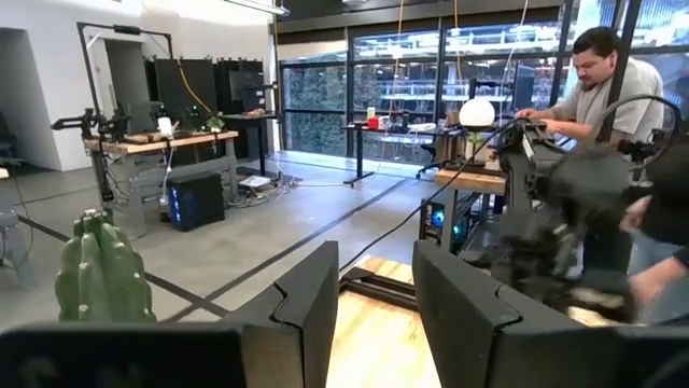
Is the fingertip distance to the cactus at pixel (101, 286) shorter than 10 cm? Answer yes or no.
No
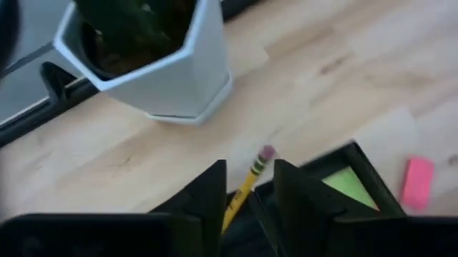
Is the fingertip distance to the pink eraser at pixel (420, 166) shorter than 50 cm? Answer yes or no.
Yes
